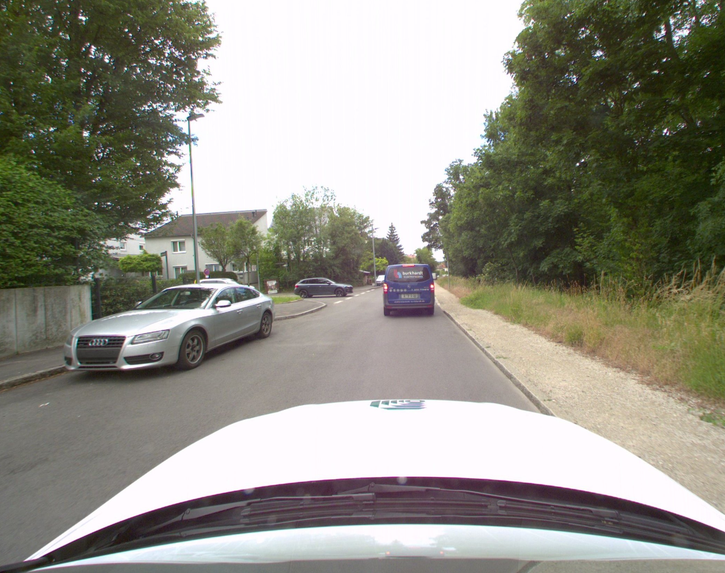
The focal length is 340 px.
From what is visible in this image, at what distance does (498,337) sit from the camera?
22.8ft

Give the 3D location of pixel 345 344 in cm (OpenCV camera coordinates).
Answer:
(-33, 123, 751)

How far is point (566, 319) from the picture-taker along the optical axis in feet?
22.0

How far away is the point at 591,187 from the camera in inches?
326

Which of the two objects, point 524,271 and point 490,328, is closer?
point 490,328

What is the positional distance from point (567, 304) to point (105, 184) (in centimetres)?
1207

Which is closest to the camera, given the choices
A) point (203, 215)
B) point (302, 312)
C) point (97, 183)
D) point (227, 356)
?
point (227, 356)

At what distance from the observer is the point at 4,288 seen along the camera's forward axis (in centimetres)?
687

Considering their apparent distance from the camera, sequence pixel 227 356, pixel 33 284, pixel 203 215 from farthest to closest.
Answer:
pixel 203 215, pixel 33 284, pixel 227 356

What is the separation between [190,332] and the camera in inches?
231

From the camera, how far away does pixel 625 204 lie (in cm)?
872

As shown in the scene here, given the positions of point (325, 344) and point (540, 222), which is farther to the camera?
point (540, 222)

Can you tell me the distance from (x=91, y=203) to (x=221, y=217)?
35775 millimetres

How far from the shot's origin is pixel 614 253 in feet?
31.4

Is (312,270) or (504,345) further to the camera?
(312,270)

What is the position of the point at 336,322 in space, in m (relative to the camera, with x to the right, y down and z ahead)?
(-0.79, 1.14, 11.10)

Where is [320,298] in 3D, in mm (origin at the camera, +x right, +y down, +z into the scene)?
(-2761, 799, 23927)

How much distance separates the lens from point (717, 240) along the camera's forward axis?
9.03 meters

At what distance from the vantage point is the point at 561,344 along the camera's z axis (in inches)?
238

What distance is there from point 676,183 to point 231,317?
51.8ft

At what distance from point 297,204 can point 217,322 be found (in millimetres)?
29068

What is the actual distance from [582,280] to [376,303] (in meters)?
11.7

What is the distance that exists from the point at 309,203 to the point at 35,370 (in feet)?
99.0
